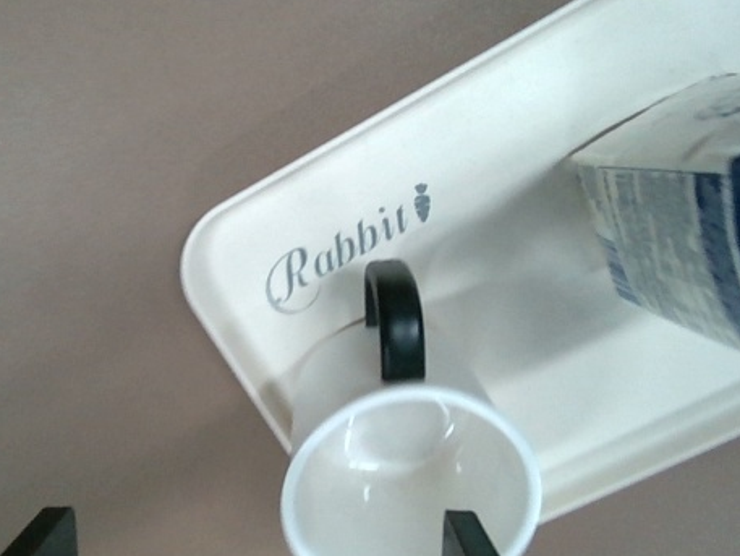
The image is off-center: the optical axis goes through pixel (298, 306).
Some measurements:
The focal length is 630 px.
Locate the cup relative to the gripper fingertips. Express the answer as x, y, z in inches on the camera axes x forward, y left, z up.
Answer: (5.7, -2.4, -0.2)
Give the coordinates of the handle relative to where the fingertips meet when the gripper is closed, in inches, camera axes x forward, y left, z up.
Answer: (2.2, -1.7, 2.6)
